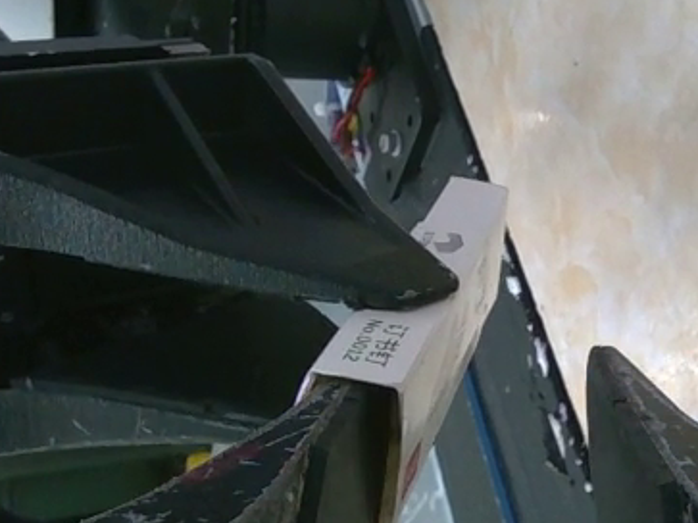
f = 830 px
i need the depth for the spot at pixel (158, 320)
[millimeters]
192 mm, roughly.
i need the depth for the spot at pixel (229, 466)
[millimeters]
95 mm, roughly.
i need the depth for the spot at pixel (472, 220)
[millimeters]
164 mm, roughly.
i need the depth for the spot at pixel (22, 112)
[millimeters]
167 mm, roughly.
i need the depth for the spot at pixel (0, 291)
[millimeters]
186 mm, roughly.
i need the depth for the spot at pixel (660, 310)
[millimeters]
235 mm, roughly.
